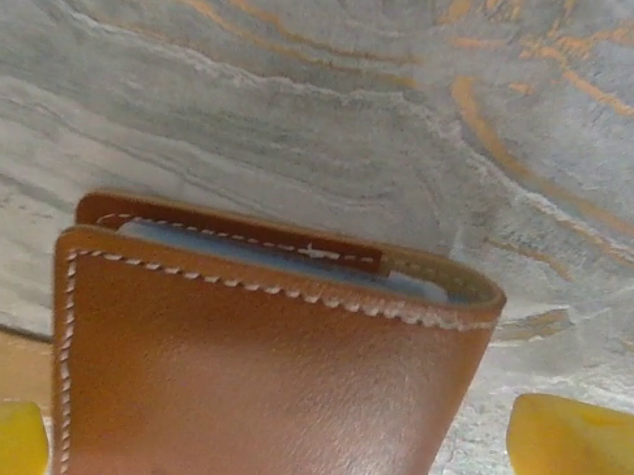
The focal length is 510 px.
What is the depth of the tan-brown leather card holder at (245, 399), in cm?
8.6
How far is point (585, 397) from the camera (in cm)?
10.5
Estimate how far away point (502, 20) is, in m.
0.078
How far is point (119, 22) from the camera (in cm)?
8.5
